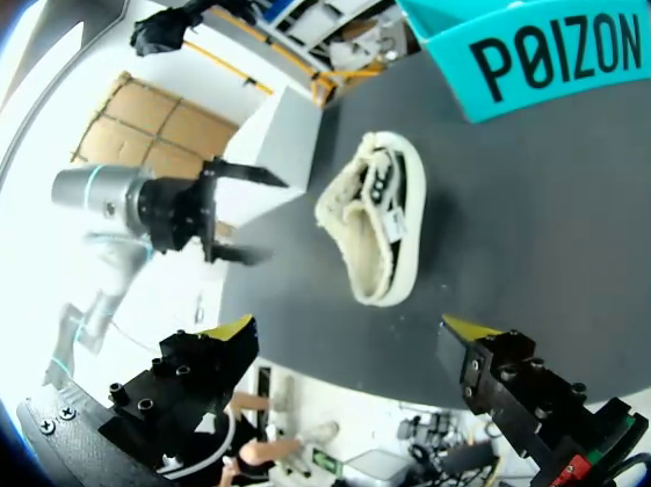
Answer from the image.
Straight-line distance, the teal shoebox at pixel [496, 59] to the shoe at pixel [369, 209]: 247 mm.
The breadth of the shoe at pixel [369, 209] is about 134 mm.
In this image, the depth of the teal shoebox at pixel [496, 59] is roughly 196 mm.
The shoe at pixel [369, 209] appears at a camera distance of 269 mm.
